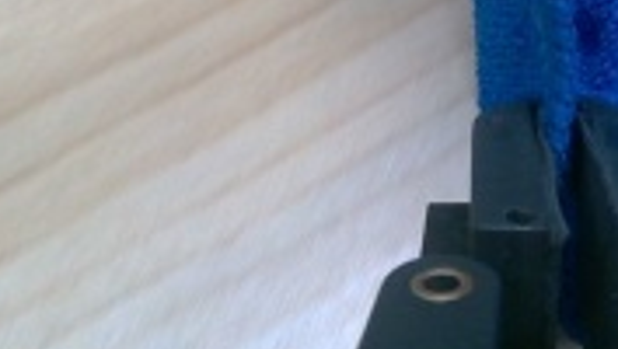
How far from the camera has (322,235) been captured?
116 mm

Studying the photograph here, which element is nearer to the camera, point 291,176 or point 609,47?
point 609,47

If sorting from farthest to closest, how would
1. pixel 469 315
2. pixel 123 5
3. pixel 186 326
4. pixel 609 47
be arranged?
pixel 123 5 → pixel 186 326 → pixel 609 47 → pixel 469 315

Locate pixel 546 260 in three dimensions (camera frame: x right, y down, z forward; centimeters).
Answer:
(2.3, 0.9, 7.3)

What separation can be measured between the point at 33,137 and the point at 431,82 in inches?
2.51

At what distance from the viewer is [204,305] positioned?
11.6 cm

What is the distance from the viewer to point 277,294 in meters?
0.114

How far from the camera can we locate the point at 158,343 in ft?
0.379

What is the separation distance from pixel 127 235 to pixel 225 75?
0.029 m

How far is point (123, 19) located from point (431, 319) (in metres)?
0.092

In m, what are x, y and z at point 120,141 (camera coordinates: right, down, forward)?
(-0.029, -0.006, 0.129)

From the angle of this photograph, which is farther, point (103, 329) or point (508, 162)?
point (103, 329)

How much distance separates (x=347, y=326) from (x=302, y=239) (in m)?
0.015

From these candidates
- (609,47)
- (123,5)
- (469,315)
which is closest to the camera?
(469,315)

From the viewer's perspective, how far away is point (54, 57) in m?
0.137

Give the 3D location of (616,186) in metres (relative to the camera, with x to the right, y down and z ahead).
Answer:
(0.032, 0.001, 0.075)

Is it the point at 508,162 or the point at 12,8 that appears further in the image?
the point at 12,8

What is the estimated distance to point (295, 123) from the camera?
4.88 inches

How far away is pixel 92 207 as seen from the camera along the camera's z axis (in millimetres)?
125

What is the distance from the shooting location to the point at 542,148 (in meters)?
0.088

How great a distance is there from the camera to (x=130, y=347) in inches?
4.57

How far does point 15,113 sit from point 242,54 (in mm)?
37
